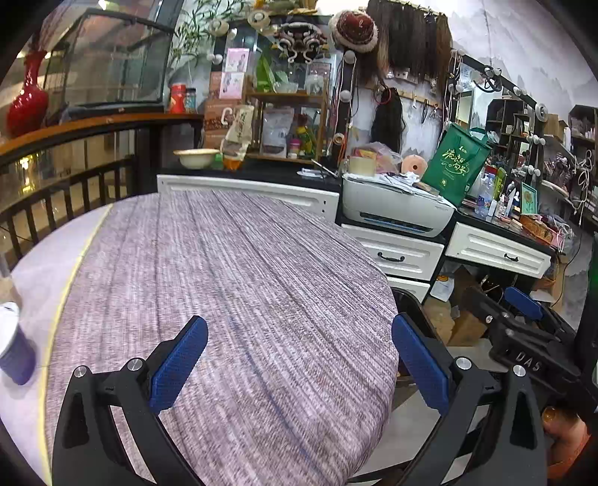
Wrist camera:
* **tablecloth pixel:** x=224, y=292
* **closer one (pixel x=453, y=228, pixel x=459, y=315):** pixel x=453, y=228
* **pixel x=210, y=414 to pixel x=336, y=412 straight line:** 10.5 cm
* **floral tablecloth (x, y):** no floral tablecloth in view
